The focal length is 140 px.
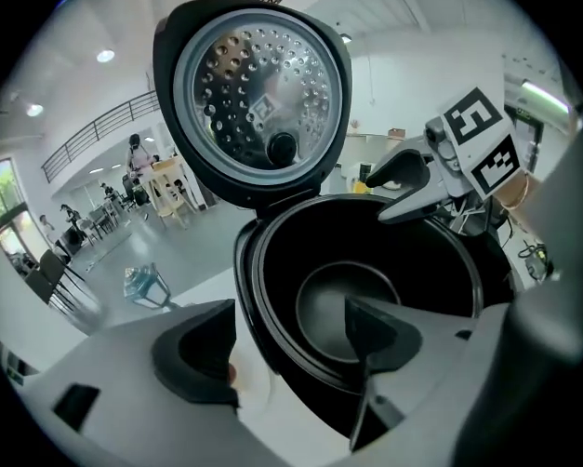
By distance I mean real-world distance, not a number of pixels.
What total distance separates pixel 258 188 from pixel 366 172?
13.49 inches

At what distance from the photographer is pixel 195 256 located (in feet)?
4.149

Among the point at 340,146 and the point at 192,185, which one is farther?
the point at 192,185

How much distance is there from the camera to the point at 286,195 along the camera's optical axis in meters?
0.216

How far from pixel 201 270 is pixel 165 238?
3.282ft

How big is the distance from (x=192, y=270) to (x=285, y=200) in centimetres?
136.5

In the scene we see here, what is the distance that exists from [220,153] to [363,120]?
2.833m

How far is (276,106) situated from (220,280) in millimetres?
391

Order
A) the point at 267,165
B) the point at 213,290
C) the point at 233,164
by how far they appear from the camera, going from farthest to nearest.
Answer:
the point at 213,290 > the point at 267,165 > the point at 233,164

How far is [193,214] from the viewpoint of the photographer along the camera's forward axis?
185.9cm

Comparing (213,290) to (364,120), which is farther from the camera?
(364,120)

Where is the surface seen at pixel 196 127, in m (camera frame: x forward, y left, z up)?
(0.104, 0.095, 0.105)

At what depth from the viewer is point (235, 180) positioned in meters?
0.156

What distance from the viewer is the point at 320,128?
193 mm

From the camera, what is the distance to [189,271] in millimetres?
1139

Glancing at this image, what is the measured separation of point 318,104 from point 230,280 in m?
0.417

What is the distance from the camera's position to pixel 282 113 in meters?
0.150

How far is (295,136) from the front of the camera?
0.592ft

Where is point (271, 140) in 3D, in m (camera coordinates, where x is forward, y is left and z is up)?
(0.164, 0.026, 0.122)

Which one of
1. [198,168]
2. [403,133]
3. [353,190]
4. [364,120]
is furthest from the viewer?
[364,120]

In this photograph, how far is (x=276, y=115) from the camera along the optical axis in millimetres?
148

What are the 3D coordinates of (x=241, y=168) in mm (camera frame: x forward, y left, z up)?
(159, 62, 80)
